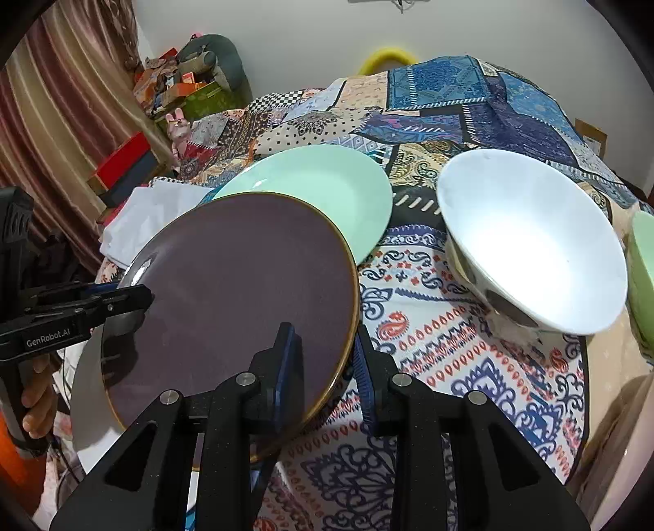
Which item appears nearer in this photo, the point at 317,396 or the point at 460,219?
the point at 317,396

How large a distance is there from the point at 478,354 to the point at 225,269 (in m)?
0.16

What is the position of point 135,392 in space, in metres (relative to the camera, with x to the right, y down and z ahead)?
(-0.124, 0.081, 0.121)

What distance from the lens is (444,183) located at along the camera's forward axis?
0.12m

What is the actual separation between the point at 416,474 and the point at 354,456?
2.62 inches

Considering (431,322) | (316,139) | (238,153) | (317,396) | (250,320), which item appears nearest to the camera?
(317,396)

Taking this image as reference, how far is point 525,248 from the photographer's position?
135mm

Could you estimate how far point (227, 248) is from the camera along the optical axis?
170mm

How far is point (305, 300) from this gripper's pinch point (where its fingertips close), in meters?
0.02

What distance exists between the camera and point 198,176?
0.58 m

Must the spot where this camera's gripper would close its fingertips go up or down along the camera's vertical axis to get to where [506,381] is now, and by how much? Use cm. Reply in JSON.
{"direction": "down", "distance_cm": 1.8}

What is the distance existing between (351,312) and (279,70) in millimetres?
1625

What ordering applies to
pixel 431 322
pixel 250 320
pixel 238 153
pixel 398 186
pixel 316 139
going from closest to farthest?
pixel 431 322
pixel 250 320
pixel 398 186
pixel 316 139
pixel 238 153

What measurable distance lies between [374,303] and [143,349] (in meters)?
0.16

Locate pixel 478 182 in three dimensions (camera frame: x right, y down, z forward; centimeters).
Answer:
(10.7, -6.0, 13.8)

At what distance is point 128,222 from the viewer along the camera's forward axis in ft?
1.84

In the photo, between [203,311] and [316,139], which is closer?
[203,311]

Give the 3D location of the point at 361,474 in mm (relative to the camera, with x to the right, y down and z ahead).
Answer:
(19, 95, 89)

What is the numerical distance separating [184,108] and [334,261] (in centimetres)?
146.2

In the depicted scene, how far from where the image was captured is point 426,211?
0.17 m

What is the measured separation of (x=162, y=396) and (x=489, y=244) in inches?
7.70

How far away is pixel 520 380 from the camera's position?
0.290 ft

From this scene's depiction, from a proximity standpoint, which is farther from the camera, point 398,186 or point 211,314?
point 398,186

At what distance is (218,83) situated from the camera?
110.9 centimetres

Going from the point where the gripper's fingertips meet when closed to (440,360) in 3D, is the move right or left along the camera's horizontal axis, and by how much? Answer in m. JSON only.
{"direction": "right", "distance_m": 0.057}

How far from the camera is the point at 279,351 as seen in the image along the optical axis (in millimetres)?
94

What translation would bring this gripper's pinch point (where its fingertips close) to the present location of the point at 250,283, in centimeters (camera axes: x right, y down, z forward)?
(-4.4, -2.9, 2.4)
